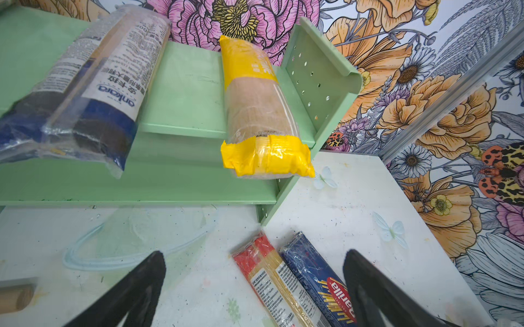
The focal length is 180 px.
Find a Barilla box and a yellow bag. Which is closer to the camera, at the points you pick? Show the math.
Barilla box: at (319, 279), depth ≈ 36.6 cm
Yellow bag: at (266, 152), depth ≈ 15.4 cm
Compare the depths: 15.4 < 36.6
Answer: yellow bag
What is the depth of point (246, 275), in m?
0.357
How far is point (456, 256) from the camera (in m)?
0.582
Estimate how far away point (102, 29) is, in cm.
19.9
